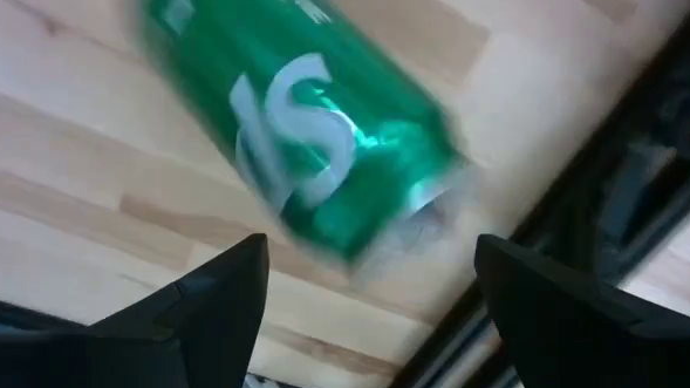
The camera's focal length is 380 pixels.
Figure out whether the green can at (308, 135) or the surface at (262, 385) is nearer the camera.
a: the green can at (308, 135)
b: the surface at (262, 385)
=> a
the depth at the surface at (165, 191)?
a: 37.5 cm
b: 21.5 cm
=> b
I'd like the distance from the camera to the surface at (82, 301).
a: 16.2 cm
b: 25.0 cm
=> b
Depth to the surface at (667, 29), please.
a: 12.6 cm
b: 39.1 cm
c: 18.4 cm
d: 26.8 cm
=> c
Compute the depth of the surface at (111, 329) in camera coordinates.
a: 8.4 cm
b: 17.8 cm
c: 5.8 cm
d: 12.2 cm
=> c
How far off is the surface at (610, 52) from whoever took this picture?
a: 5.6 cm
b: 8.4 cm
c: 12.6 cm
d: 18.8 cm
=> d
For this image, determine the depth of the surface at (550, 378).
a: 4.8 cm
b: 7.6 cm
=> b
